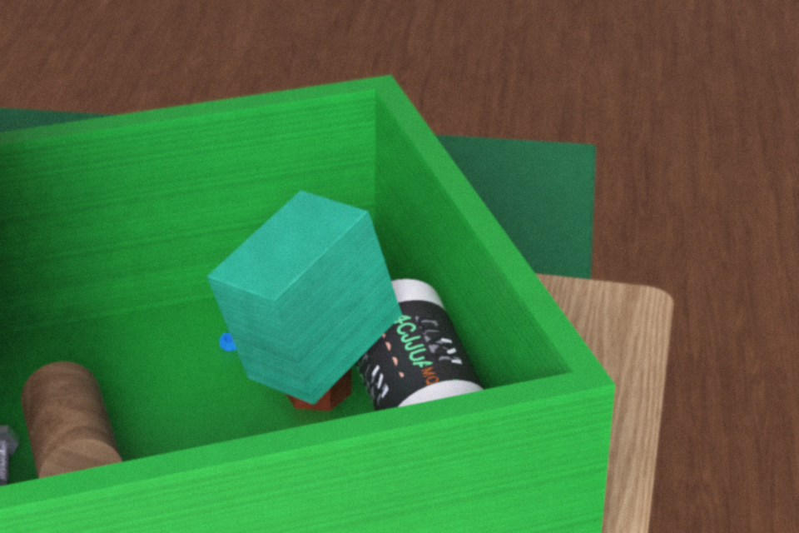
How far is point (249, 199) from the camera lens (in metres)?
1.00

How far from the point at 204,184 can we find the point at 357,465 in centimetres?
28.8

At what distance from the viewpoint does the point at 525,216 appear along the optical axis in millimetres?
1114

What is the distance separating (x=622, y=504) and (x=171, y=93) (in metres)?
2.20

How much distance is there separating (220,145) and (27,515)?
0.32m

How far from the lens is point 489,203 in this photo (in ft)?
3.70

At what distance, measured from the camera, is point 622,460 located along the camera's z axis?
3.002ft

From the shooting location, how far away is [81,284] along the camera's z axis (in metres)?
1.00

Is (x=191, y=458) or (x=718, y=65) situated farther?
(x=718, y=65)

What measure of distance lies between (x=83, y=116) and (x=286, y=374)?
44.6 centimetres

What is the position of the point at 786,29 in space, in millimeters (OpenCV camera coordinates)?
(689, -421, 3221)

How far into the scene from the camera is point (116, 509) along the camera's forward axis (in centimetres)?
71.7

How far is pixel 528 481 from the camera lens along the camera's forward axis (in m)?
0.78

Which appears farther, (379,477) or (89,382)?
(89,382)

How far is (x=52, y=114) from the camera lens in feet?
4.00

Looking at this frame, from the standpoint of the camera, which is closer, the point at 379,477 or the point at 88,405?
the point at 379,477

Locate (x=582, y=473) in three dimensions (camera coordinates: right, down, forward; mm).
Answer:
(80, 90, 791)
